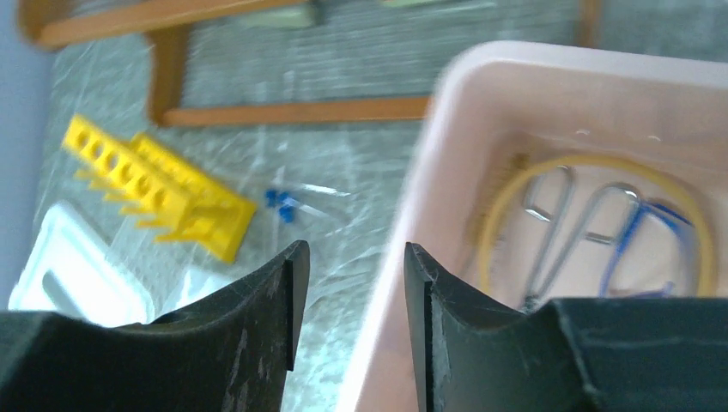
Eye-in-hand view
Straight-line distance, gripper fingertips to the pink bin at [603, 99]? Tell me briefly. It measures 6.3 inches.
